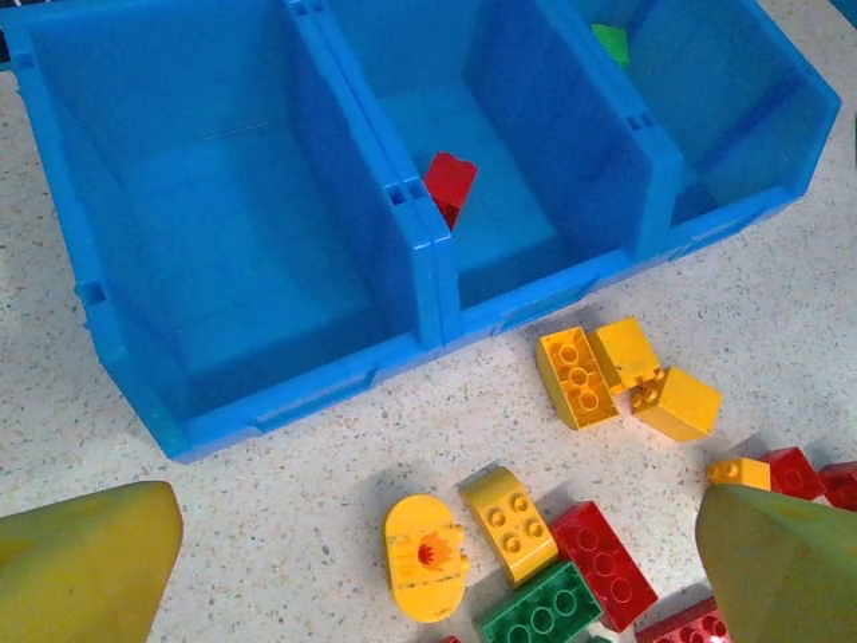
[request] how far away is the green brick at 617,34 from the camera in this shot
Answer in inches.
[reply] 17.5 in.
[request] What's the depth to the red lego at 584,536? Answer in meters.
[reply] 0.306 m.
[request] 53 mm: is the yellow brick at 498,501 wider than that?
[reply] No.
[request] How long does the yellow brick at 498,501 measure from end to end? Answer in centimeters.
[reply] 6.0 cm.
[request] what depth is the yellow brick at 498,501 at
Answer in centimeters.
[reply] 30.5 cm.
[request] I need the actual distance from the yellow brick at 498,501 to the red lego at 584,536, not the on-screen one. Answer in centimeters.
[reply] 5.5 cm.
